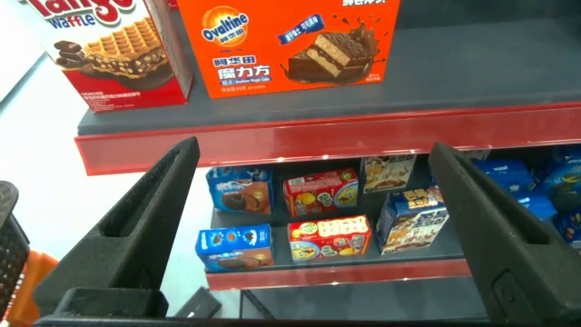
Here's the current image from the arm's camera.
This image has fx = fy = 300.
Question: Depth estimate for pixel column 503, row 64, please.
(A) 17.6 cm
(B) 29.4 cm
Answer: B

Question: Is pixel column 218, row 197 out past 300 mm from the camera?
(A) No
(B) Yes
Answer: B

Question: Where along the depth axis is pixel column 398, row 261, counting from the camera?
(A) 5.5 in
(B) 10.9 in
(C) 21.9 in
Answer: C

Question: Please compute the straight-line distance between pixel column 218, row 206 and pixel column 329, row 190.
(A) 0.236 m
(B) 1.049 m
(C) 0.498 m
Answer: A

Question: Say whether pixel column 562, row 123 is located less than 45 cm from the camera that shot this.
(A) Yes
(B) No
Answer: A

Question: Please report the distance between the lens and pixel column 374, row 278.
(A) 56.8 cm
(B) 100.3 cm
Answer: A

